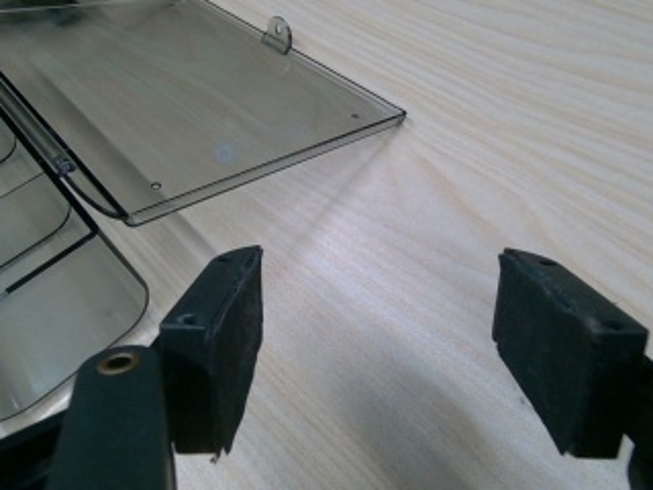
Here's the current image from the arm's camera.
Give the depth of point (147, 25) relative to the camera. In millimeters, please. 263 mm
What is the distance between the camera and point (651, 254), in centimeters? 14.4 cm
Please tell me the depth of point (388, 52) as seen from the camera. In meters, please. 0.222 m
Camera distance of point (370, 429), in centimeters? 12.4 cm
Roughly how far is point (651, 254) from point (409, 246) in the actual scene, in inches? 3.1 in
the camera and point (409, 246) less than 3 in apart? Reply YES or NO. NO
